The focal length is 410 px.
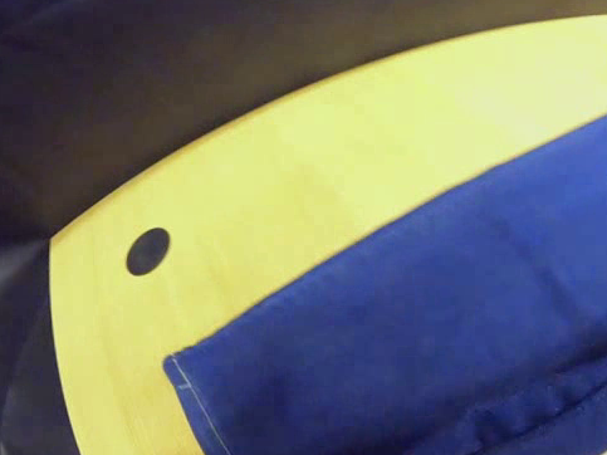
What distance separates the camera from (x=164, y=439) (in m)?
0.251

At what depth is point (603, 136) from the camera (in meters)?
0.308

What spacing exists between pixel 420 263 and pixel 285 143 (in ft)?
0.698

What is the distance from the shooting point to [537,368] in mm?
204

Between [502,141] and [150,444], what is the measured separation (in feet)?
1.400

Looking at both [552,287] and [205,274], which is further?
[205,274]

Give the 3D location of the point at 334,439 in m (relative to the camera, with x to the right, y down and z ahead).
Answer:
(0.014, 0.147, 0.215)

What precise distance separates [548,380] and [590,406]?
3.4 cm

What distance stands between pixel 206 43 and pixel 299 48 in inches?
4.22

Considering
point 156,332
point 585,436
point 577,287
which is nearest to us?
point 585,436

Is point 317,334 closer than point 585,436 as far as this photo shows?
No

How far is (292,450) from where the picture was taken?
217 mm

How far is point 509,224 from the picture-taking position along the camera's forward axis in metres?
0.279

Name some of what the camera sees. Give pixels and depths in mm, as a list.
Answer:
- shared jeans (546, 308): 228 mm

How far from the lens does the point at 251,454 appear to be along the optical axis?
223 mm

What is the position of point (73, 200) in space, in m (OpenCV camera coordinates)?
(-0.276, -0.050, 0.425)

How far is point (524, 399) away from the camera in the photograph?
193 mm

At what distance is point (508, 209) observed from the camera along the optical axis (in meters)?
0.288
